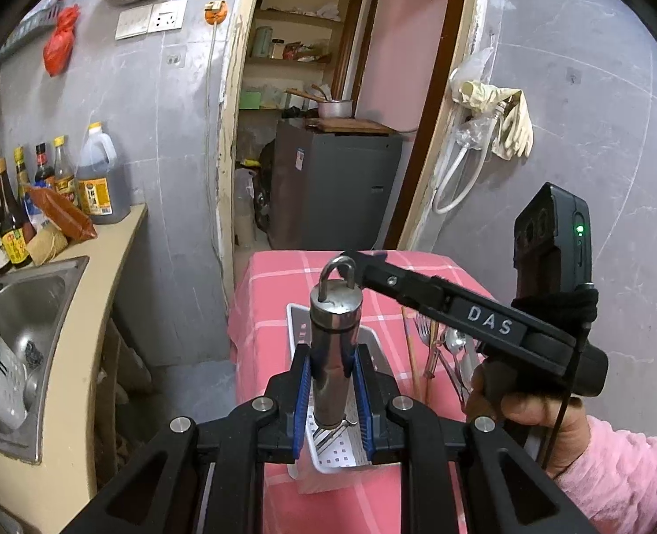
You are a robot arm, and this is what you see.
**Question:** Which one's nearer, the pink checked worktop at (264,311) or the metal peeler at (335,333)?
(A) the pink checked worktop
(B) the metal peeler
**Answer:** B

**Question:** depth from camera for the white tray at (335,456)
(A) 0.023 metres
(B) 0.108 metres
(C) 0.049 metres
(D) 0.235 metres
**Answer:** D

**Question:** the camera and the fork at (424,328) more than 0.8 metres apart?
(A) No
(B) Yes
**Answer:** A

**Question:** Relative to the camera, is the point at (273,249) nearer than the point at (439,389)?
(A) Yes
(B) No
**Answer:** B

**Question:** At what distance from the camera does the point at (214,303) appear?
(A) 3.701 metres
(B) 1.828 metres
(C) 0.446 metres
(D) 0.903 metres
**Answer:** D

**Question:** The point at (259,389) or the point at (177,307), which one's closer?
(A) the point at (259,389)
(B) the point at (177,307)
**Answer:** A

